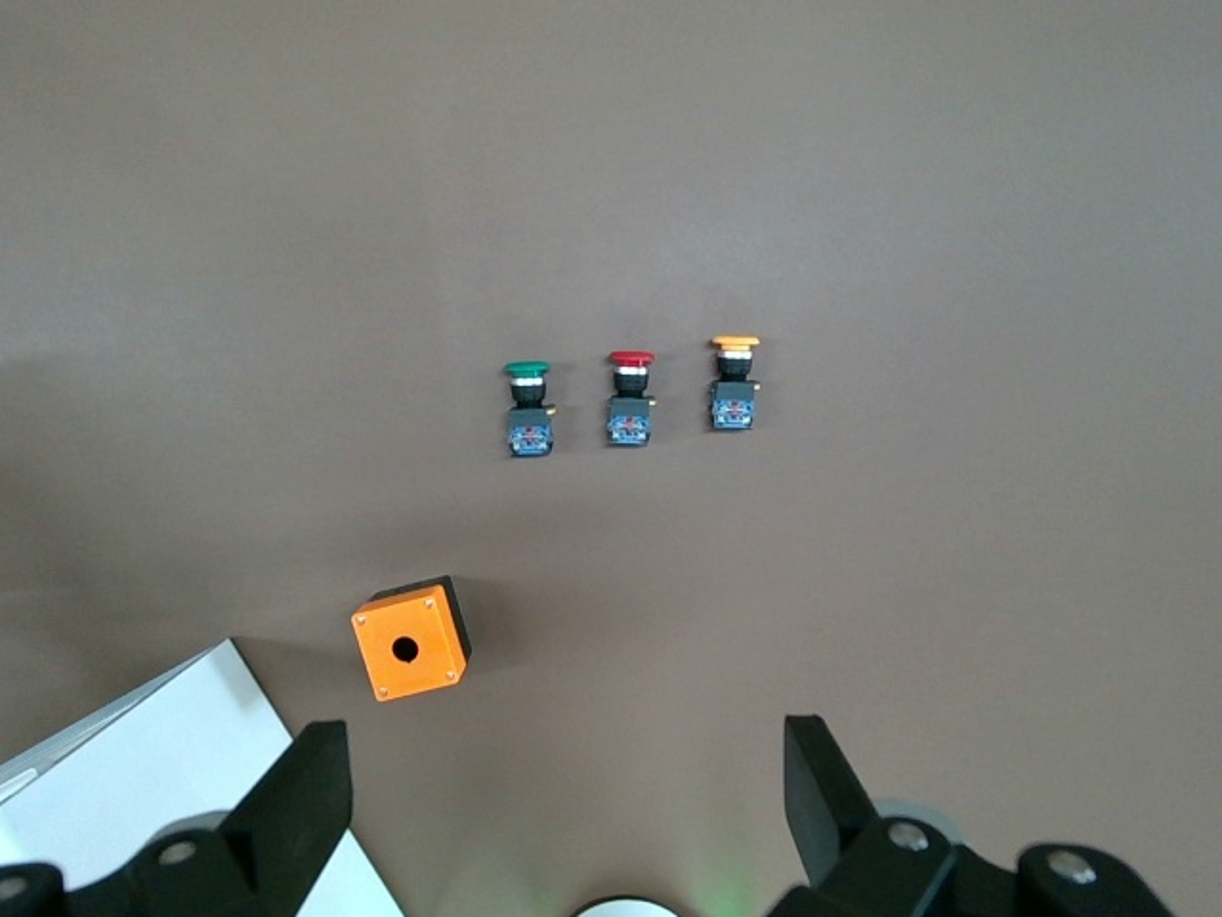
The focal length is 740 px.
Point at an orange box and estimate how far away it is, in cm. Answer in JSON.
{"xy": [413, 640], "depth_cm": 62.2}
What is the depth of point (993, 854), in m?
0.707
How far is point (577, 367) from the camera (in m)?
0.645
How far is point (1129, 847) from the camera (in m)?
0.706
